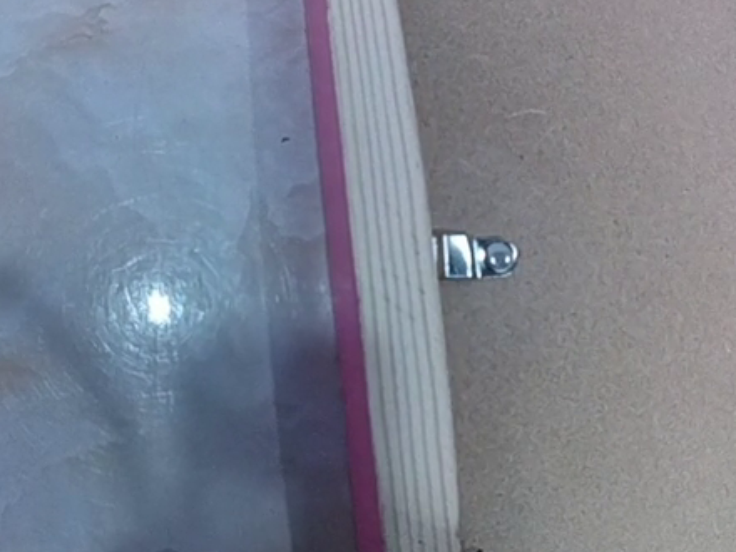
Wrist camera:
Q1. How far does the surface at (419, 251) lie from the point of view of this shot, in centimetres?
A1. 9.7 centimetres.

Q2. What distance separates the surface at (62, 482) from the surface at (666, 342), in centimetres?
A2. 12.8 centimetres.

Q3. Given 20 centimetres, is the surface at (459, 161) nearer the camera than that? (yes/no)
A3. Yes.

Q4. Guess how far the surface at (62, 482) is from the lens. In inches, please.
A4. 3.7 inches.

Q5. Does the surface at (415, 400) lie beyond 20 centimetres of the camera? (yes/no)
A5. No.

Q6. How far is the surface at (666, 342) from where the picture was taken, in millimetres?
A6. 121 millimetres.

